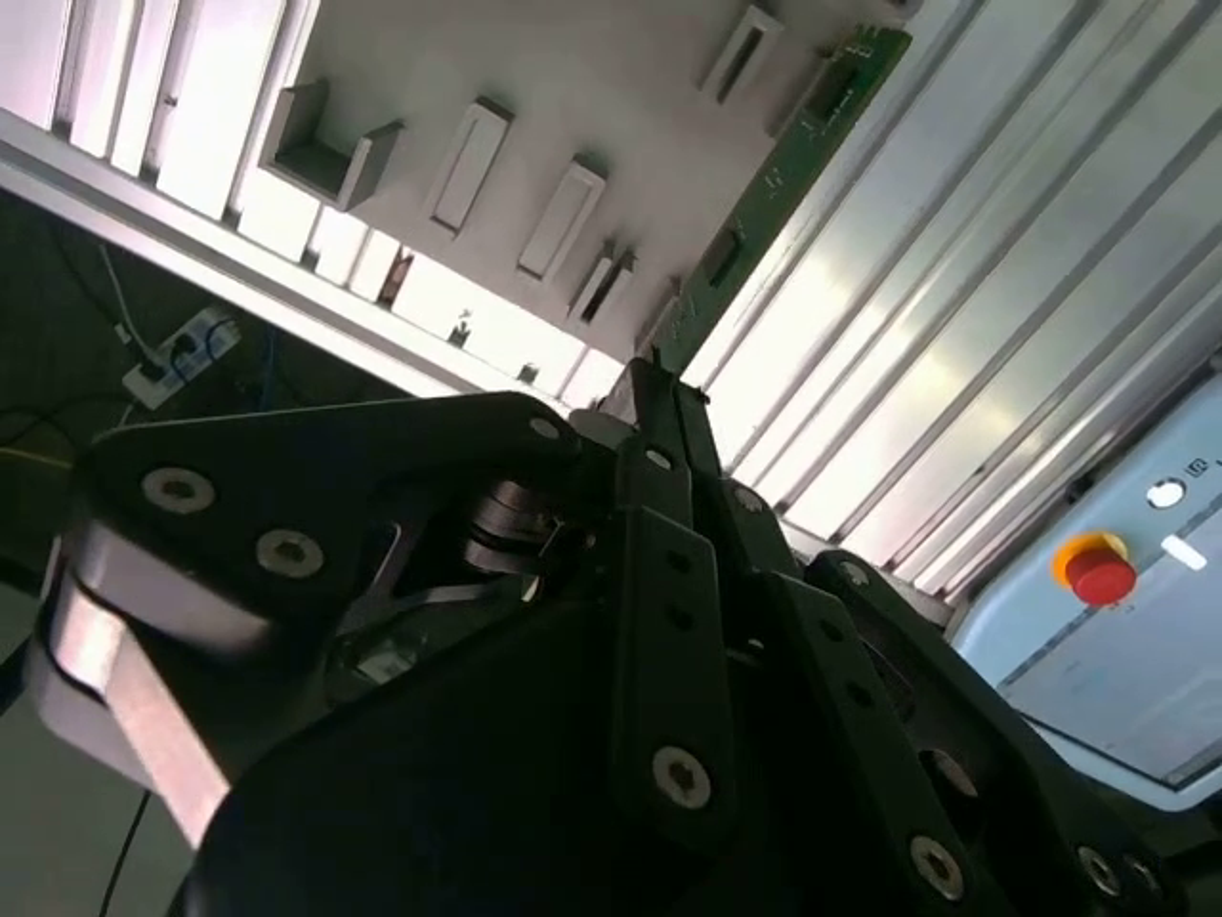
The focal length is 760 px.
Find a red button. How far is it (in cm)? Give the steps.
Location: (1100, 577)
Opposite edges: (1079, 597), (1120, 556)
Span in the image = √((1120 − 1079)² + (597 − 556)²) = 58 px
Actual span ≈ 2.8 cm
Distance = focal length × actual span / span in the image = 760 × 2.8 / 58 = 36.7 cm
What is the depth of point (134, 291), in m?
1.244
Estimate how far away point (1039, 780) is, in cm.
9.1
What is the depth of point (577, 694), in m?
0.077
